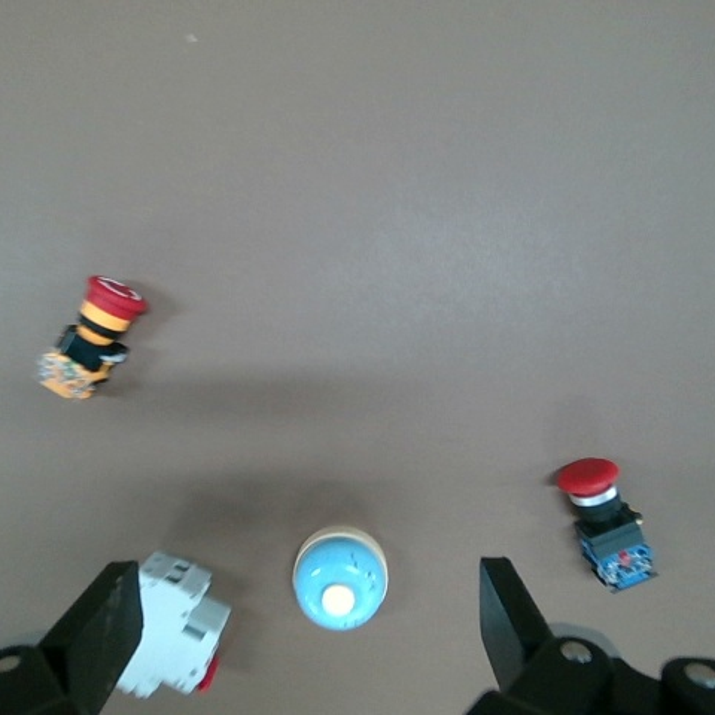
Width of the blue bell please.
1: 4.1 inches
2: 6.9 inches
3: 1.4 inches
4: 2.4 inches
4
